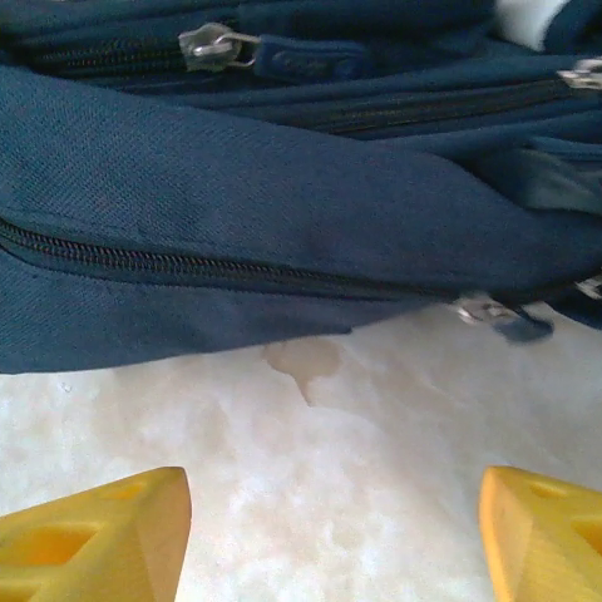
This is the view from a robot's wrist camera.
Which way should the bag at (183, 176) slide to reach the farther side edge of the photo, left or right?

right

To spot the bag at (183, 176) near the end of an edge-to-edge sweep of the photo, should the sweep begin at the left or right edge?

right

